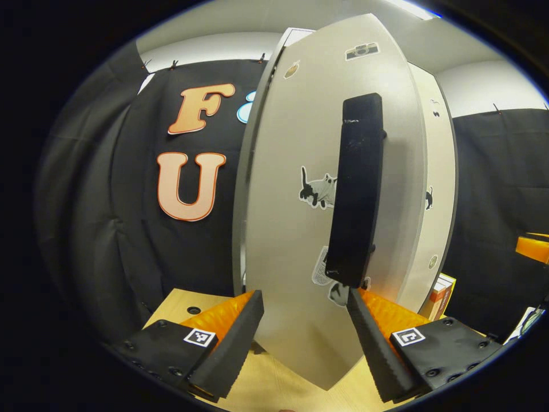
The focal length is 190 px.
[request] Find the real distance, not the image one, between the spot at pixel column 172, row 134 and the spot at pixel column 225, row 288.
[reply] 83.0 cm or so.
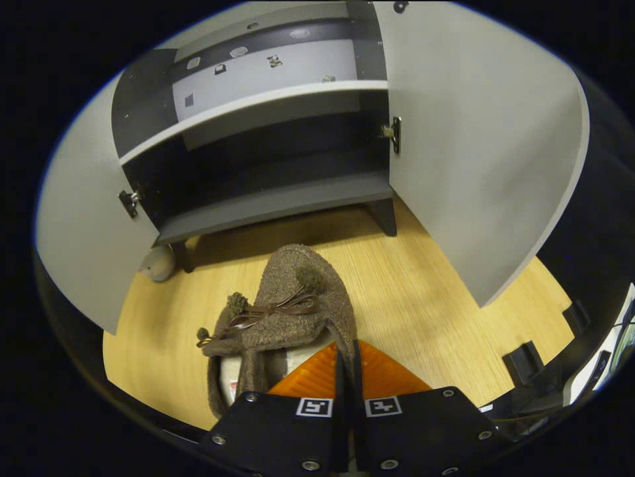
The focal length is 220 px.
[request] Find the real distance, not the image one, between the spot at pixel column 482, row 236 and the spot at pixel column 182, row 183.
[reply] 63.5 cm or so.
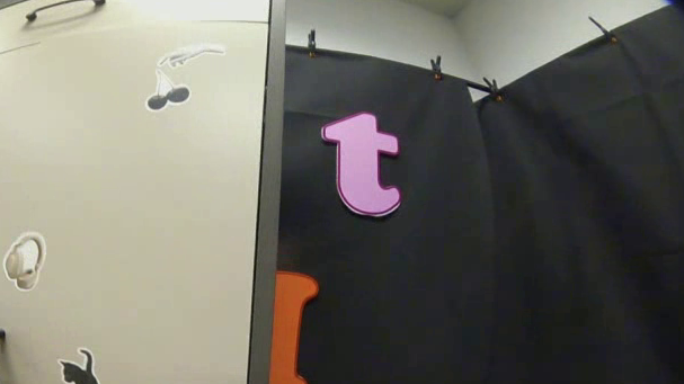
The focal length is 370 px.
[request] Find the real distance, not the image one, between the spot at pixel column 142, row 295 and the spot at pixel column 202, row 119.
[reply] 18.1 cm or so.
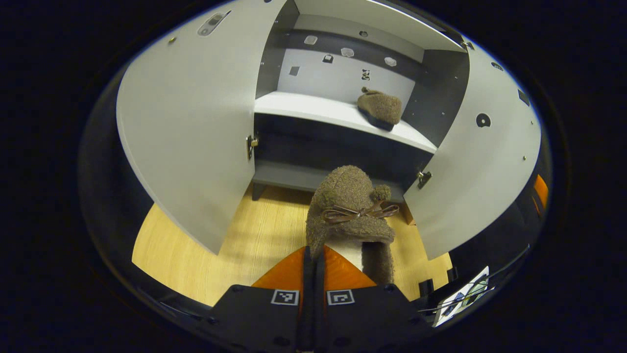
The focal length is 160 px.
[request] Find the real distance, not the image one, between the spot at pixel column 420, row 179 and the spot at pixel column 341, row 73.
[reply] 49.5 cm or so.
